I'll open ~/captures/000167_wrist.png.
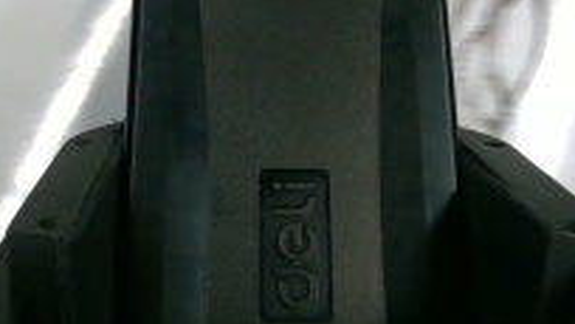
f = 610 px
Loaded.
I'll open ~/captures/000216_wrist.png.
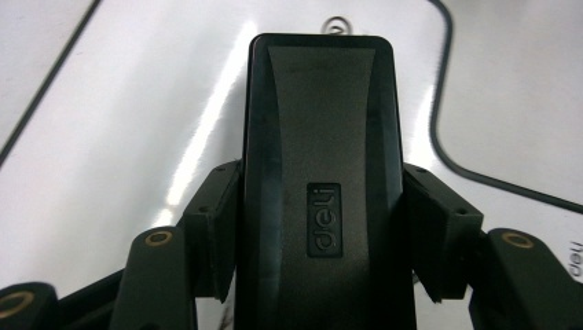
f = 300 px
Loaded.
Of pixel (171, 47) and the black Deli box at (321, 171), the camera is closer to the black Deli box at (321, 171).
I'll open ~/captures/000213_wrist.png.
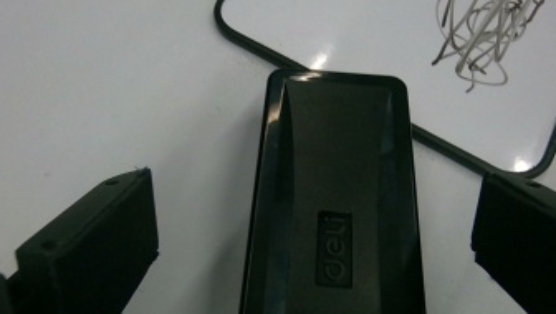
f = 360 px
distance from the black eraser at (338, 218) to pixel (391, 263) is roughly 1.9 cm
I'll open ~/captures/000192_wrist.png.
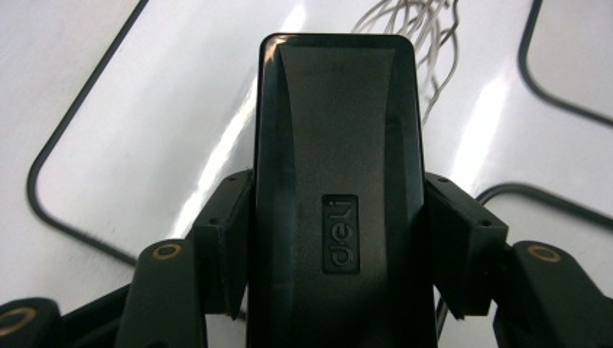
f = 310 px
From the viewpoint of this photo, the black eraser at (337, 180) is 8.0 cm away.
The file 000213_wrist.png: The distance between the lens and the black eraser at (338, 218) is 10.5 cm.
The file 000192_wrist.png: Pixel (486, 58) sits 13.1 cm from the camera.
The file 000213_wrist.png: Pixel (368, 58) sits 16.3 cm from the camera.
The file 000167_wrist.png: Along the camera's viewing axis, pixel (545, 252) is 6.6 cm out.
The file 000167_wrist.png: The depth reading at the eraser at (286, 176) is 8.0 cm.
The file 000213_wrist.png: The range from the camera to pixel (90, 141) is 14.9 cm.
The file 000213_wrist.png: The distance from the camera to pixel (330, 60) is 16.3 cm.
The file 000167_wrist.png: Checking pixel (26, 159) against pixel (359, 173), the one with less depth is pixel (359, 173).
